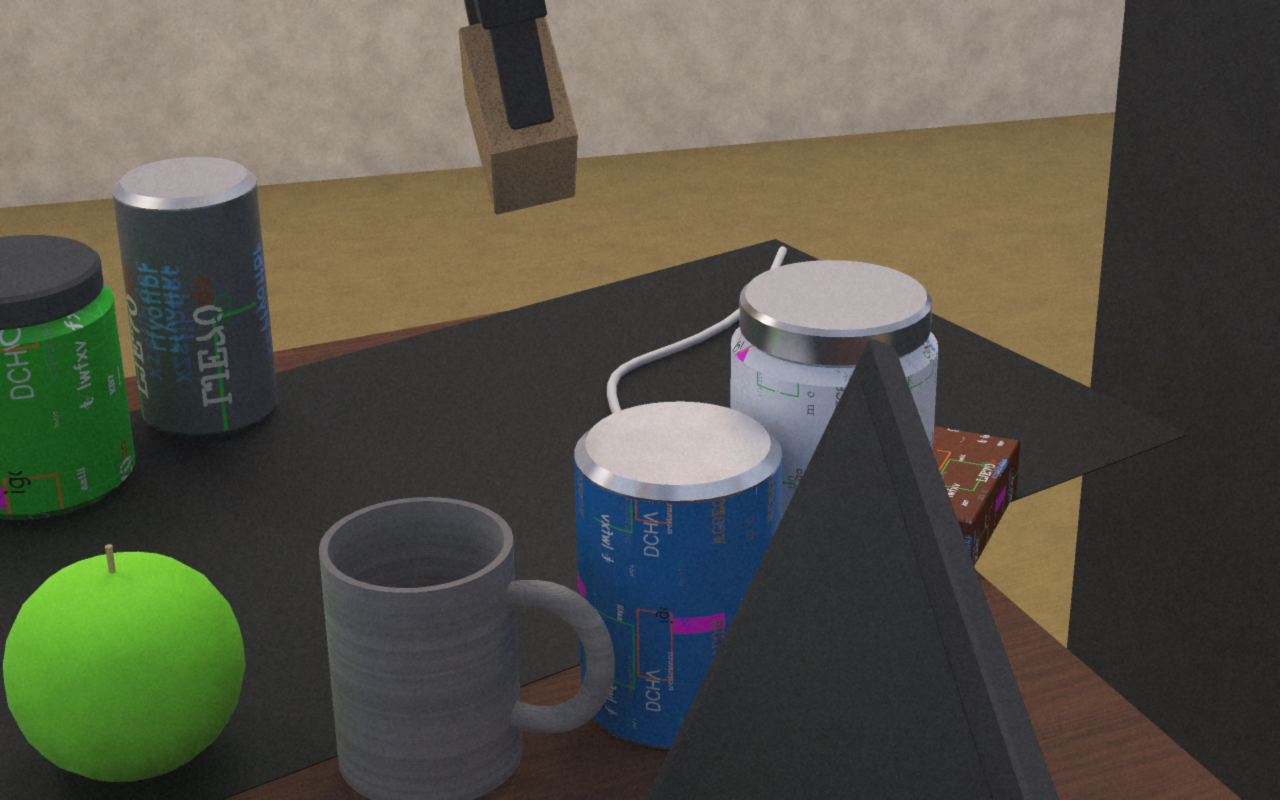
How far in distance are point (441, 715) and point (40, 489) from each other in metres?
0.286

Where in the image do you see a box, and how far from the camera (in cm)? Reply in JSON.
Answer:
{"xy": [522, 152], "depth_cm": 75.9}

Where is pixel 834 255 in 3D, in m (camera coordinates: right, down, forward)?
(0.321, -0.239, 3.375)

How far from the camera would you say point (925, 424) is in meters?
0.755

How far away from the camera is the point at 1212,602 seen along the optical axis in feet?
4.083

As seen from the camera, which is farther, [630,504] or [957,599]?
[630,504]

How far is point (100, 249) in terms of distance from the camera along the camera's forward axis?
11.296 feet

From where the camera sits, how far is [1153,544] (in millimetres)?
1291

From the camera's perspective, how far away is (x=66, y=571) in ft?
2.361

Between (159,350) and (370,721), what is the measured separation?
1.038 ft

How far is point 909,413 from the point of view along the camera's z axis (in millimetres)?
510

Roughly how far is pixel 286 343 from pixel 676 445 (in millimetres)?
2419

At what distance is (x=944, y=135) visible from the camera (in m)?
3.934

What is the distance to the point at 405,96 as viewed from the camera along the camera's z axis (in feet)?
12.191

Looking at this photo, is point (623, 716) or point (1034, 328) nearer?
point (623, 716)

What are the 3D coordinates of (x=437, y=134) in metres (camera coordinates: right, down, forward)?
(-0.372, -0.488, 3.759)

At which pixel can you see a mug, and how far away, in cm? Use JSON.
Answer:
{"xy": [439, 650], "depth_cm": 68.9}

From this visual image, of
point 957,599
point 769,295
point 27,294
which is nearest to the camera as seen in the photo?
point 957,599

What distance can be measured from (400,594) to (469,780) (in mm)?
81
